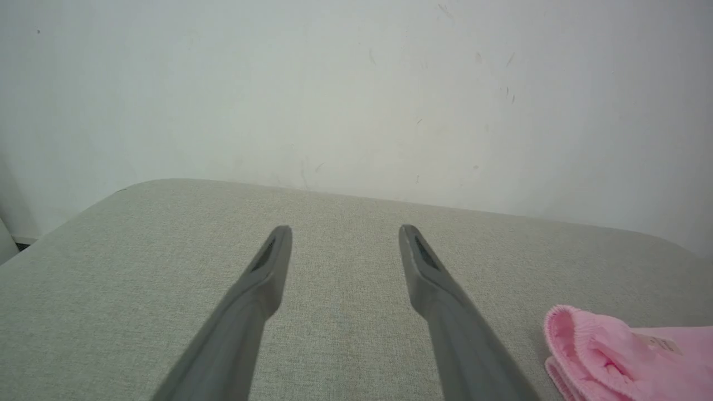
What depth does the camera see point x=440, y=23 at? Use centimeters.
Answer: It's about 48.3 centimetres away.
How much deeper does point x=493, y=132 sit in the image than point x=581, y=385? Use centimeters.
Answer: 38.9 centimetres.
Give me the range from the camera to point x=175, y=205. Use centimeters.
Answer: 38.0 centimetres or so.
Report the depth value at point x=149, y=324. Use centimeters.
Answer: Close to 21.4 centimetres.
Find the distance between point x=525, y=355 and point x=149, y=324. Use centimeters.
Answer: My estimate is 30.6 centimetres.
